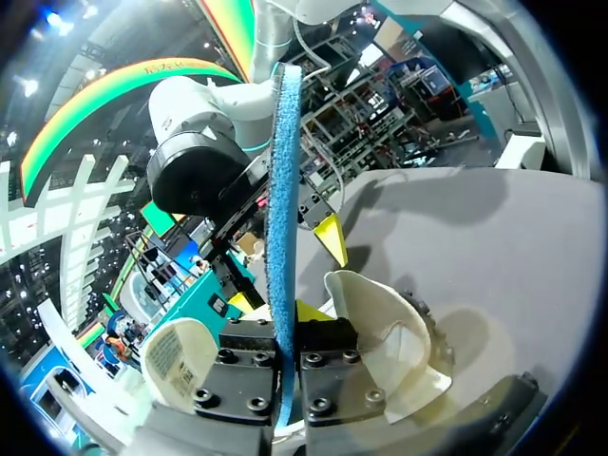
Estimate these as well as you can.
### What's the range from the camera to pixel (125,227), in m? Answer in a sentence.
Measured from the camera, pixel (125,227) is 5.674 metres away.

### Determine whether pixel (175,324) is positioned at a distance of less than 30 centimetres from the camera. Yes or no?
yes

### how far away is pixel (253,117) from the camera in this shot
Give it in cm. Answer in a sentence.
Pixel (253,117) is at a depth of 27.0 centimetres.

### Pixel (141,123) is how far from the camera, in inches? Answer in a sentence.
The distance between the lens and pixel (141,123) is 139.9 inches.

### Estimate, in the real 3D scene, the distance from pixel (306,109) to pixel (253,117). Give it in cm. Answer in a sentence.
The distance separating pixel (306,109) and pixel (253,117) is roughly 228.4 centimetres.

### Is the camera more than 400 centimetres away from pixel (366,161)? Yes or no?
no

